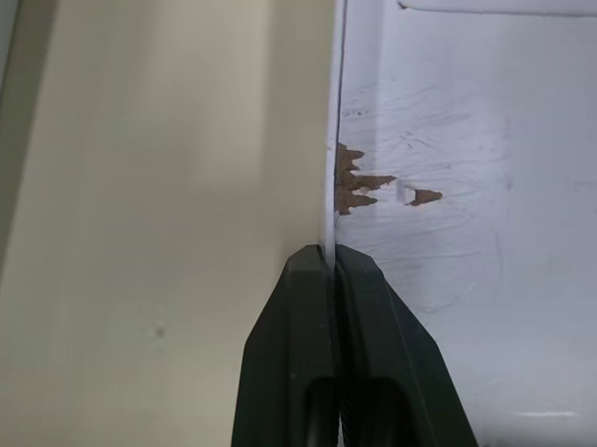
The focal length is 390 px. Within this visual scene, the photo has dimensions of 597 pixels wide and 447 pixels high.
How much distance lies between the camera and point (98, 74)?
11.8 centimetres

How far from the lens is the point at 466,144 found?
0.362 ft

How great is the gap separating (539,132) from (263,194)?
8.2cm

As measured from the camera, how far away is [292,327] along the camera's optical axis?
65 mm

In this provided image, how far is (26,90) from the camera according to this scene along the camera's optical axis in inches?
4.58

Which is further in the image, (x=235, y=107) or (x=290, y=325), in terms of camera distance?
(x=235, y=107)

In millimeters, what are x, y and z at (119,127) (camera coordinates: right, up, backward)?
(-56, 30, -118)

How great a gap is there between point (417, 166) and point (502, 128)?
0.089 ft

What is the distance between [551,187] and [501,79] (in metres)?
0.034

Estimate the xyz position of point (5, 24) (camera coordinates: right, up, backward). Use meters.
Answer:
(-0.088, 0.059, -0.112)

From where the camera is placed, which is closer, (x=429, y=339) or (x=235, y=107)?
(x=429, y=339)

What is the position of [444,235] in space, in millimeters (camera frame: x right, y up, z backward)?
(41, -3, -109)

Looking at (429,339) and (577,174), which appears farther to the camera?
(577,174)

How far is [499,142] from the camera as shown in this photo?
111mm

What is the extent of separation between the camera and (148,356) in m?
0.113

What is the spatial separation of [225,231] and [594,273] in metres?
0.107

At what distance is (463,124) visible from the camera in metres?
0.111

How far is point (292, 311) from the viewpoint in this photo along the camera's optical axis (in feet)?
0.224

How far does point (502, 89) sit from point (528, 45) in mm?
16

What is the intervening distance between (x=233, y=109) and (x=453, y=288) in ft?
0.274

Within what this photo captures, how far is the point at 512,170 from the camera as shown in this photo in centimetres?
11.1
